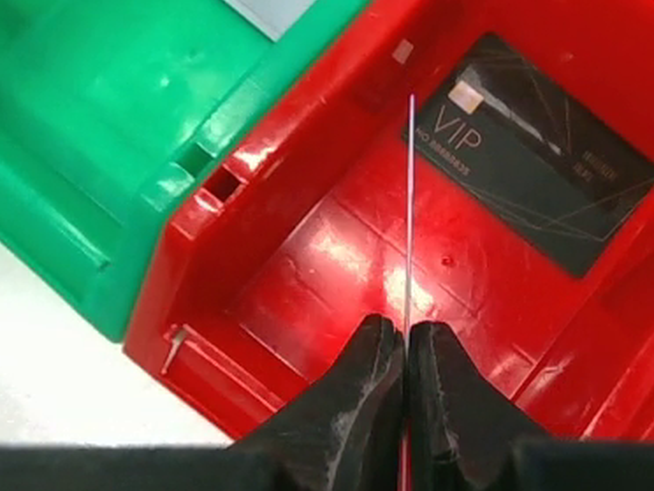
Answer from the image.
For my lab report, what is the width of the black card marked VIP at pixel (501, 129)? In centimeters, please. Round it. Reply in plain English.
Edge to edge, the black card marked VIP at pixel (501, 129) spans 5 cm.
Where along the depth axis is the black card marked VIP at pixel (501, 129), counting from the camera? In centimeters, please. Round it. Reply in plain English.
The distance from the camera to the black card marked VIP at pixel (501, 129) is 26 cm.
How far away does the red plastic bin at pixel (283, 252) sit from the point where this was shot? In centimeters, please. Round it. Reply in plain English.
Seen from the camera, the red plastic bin at pixel (283, 252) lies at a depth of 25 cm.
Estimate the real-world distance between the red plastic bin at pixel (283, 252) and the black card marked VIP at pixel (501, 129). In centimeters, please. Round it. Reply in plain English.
From the red plastic bin at pixel (283, 252) to the black card marked VIP at pixel (501, 129) it is 9 cm.
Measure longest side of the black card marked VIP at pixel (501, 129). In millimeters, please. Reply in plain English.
Based on the photo, the length of the black card marked VIP at pixel (501, 129) is estimated at 84 mm.
